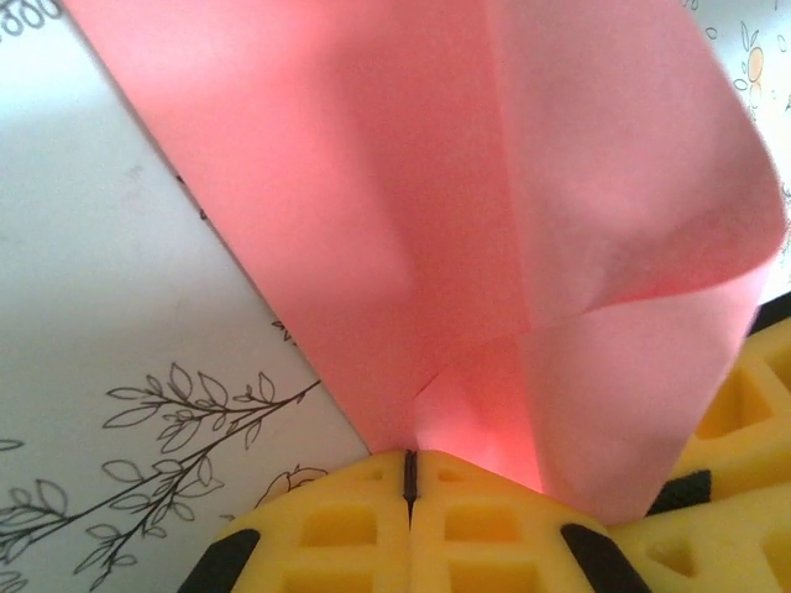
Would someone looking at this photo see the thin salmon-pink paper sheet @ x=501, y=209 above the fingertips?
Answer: Yes.
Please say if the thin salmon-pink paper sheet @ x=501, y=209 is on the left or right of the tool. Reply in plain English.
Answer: The thin salmon-pink paper sheet is positioned to the gripper's right.
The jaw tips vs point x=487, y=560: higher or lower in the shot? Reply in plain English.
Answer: In the shot, the jaw tips appear higher than point x=487, y=560.
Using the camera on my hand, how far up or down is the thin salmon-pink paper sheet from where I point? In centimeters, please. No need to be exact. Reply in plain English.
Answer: The gripper-frame vertical offset from the gripper line to the thin salmon-pink paper sheet comes out to 5 centimeters up.
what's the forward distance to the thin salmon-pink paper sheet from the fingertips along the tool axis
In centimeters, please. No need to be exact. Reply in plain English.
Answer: Counting only the direction the gripper points, the thin salmon-pink paper sheet is ahead of the jaw tips by 2 centimeters.
